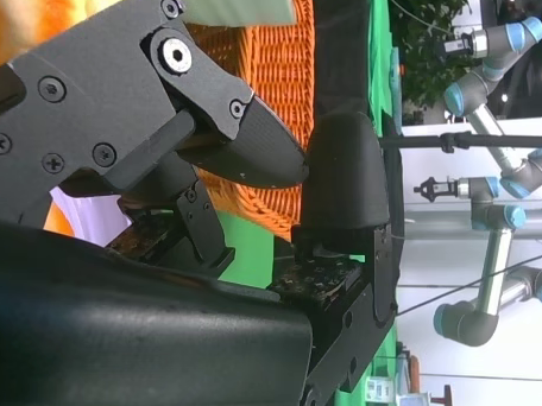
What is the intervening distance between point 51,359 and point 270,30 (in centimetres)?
48.3

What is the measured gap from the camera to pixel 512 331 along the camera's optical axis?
1652 mm

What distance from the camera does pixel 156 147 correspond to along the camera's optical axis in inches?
4.48

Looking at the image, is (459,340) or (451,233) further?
(451,233)

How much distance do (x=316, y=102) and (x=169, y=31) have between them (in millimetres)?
952

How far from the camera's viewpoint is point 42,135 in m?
0.093

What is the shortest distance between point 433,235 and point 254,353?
1.622 meters

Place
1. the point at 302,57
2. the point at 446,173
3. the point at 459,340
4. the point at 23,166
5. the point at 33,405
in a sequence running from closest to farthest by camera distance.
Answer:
the point at 33,405
the point at 23,166
the point at 302,57
the point at 459,340
the point at 446,173

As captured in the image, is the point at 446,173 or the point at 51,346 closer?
the point at 51,346

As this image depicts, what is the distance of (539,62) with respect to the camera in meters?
4.734

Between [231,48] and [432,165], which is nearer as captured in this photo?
[231,48]

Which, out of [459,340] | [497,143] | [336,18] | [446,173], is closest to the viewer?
[497,143]

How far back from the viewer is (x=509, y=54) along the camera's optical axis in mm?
1184

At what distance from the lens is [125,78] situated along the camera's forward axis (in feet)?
0.342

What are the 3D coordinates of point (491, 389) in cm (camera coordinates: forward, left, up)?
(164.1, -82.7, -70.5)

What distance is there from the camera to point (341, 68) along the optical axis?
1.036 meters

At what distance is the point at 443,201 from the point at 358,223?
150.9 cm

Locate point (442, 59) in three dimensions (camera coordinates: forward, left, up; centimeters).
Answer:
(123.4, -47.4, 39.6)

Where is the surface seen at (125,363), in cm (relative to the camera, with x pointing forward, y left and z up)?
(7.4, 2.3, -2.5)

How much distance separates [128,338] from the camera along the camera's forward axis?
7.5 cm

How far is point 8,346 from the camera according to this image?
66 millimetres

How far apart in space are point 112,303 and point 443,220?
1.641 m

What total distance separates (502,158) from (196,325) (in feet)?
5.525
